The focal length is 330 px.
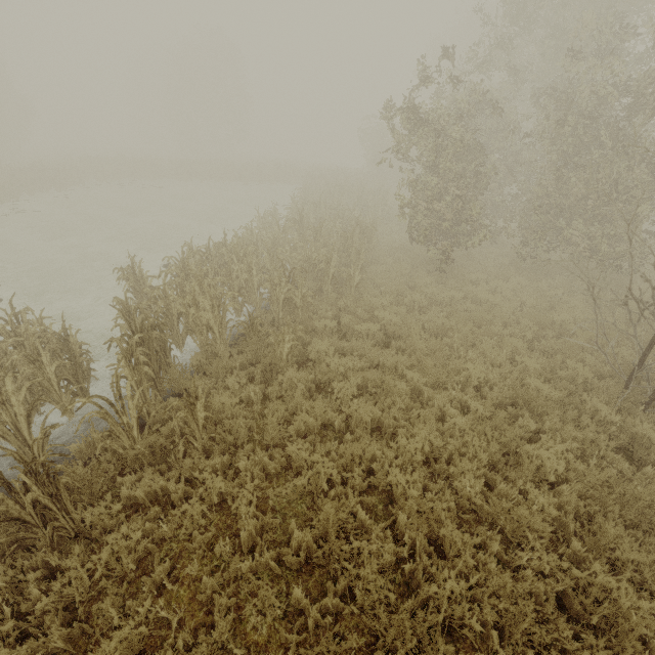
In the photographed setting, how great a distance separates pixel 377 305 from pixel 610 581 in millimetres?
6875

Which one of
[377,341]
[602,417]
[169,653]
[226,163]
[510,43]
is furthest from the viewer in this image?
[226,163]

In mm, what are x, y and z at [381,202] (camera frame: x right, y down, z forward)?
(2958, -6903, 18031)

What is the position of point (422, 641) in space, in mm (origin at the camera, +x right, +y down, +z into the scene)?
(954, 3162, 3301)

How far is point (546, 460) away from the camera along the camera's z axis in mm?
4922

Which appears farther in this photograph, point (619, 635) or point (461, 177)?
point (461, 177)

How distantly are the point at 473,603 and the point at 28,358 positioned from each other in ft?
24.1

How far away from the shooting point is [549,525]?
13.9 feet

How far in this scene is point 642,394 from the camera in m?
6.56

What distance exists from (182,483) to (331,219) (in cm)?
1149

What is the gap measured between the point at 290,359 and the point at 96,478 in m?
3.99

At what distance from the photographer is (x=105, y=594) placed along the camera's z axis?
3.79m

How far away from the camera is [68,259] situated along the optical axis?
1416cm

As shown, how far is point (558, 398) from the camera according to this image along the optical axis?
6.28 m

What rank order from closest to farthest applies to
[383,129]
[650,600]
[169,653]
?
[169,653]
[650,600]
[383,129]

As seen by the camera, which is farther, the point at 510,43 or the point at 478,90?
the point at 510,43

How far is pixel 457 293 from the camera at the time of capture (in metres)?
9.78

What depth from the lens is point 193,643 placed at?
3453mm

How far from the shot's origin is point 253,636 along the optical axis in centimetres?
352

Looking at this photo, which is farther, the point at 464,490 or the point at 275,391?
the point at 275,391

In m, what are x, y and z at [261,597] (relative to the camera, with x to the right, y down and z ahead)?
(-0.75, 3.05, 3.71)
